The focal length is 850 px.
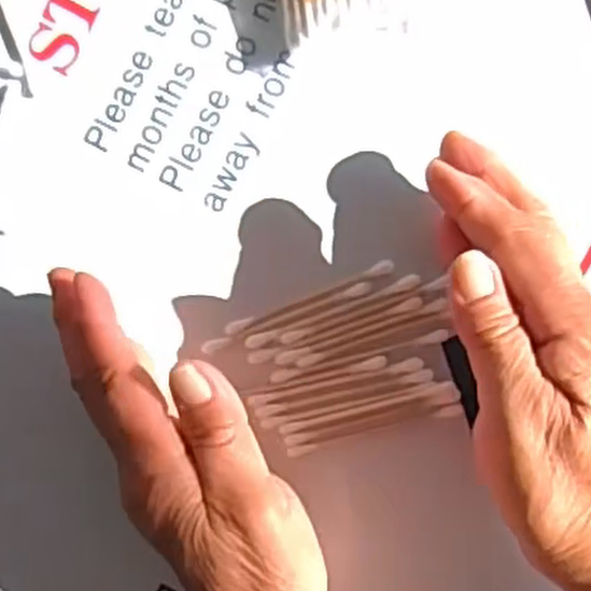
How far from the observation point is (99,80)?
371mm

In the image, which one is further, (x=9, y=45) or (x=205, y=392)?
(x=9, y=45)

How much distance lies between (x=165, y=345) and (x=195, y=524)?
101mm

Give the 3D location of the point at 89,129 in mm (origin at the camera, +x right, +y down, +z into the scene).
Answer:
(-86, -68, 369)

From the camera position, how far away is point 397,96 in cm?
35.3

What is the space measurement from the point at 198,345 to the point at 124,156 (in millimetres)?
85

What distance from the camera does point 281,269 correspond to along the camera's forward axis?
0.353 meters

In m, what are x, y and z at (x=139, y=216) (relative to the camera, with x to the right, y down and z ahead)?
(-0.065, -0.032, 0.364)

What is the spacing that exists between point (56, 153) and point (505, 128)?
7.33 inches

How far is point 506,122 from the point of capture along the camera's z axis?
0.348 metres

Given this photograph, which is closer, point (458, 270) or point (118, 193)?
point (458, 270)

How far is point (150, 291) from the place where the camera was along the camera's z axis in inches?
14.15

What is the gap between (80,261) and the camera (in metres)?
0.364

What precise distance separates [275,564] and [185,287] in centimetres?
13.1

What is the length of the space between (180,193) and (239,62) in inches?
2.30

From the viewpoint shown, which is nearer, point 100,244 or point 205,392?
point 205,392

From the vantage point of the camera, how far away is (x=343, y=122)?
0.354 meters

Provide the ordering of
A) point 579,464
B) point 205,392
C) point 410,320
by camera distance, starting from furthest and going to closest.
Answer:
1. point 410,320
2. point 205,392
3. point 579,464

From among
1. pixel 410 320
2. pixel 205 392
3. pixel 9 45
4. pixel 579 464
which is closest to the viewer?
pixel 579 464

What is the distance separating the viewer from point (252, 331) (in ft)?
1.147

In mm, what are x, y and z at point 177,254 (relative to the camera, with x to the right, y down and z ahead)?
(-49, -16, 360)

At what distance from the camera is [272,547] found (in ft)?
0.890

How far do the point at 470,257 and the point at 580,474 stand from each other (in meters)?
0.077
